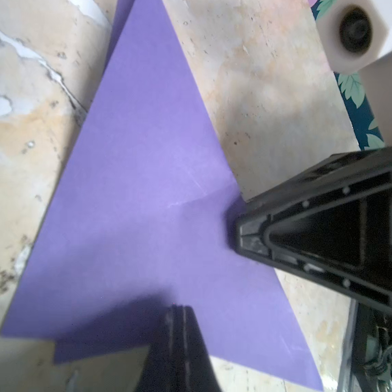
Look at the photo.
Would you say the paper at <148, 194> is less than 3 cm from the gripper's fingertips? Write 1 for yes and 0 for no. 0
